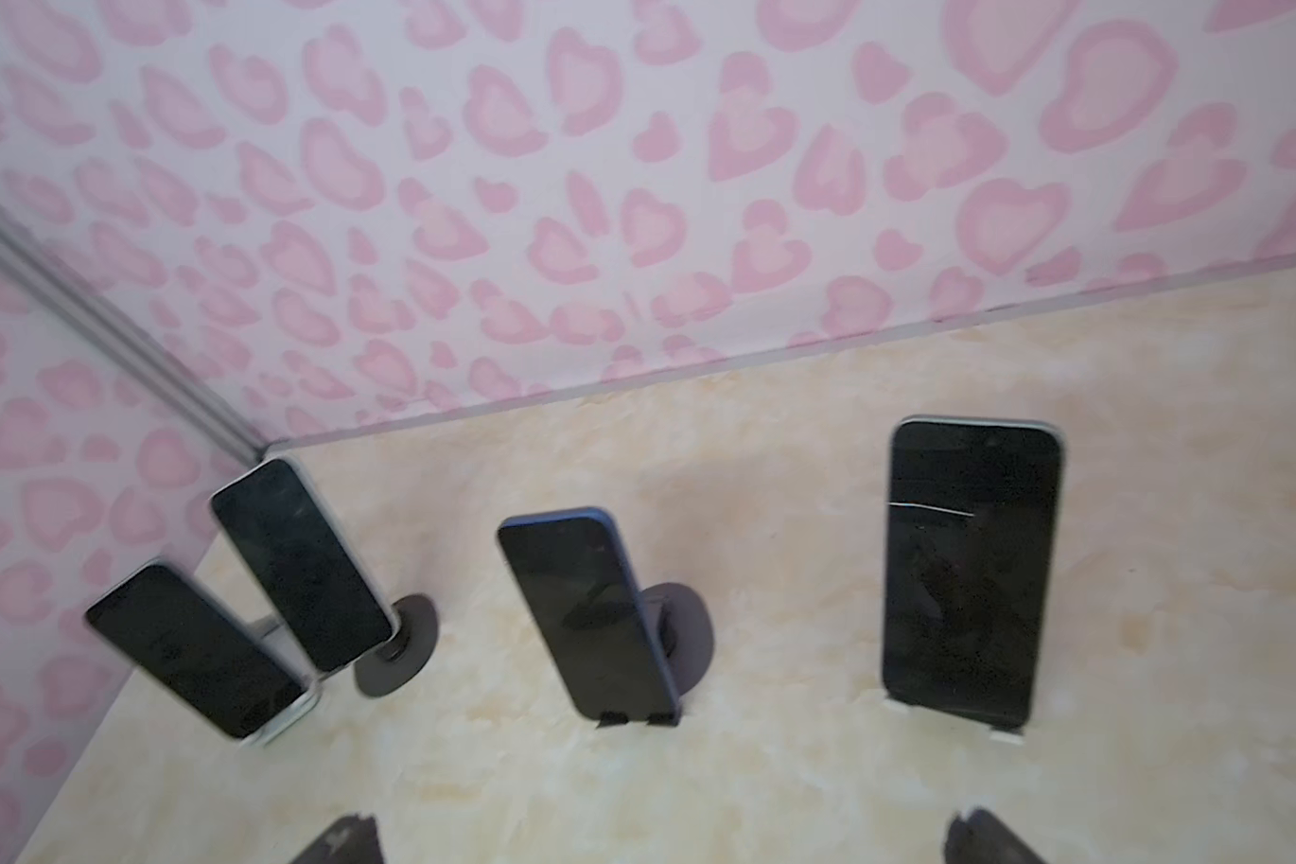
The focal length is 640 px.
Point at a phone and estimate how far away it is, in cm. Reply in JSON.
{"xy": [975, 474], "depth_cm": 28.3}
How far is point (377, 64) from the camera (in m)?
0.465
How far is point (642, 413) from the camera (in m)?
0.585
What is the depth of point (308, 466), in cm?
75.6
